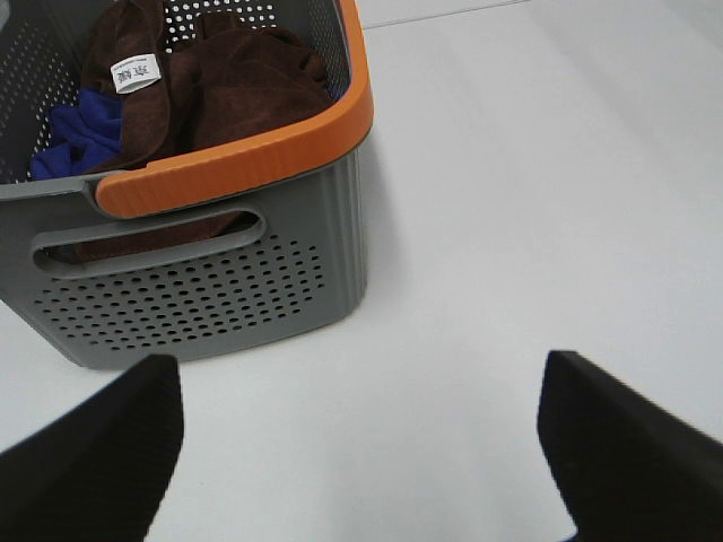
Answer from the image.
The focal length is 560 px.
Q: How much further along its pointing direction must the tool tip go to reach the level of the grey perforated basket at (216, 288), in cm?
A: ~21.0 cm
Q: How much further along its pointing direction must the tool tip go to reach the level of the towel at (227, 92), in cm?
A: ~35.3 cm
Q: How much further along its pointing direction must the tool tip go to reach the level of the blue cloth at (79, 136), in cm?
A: ~35.8 cm
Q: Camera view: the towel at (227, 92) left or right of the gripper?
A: left
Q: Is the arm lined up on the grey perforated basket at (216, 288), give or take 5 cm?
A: no
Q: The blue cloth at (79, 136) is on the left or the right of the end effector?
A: left
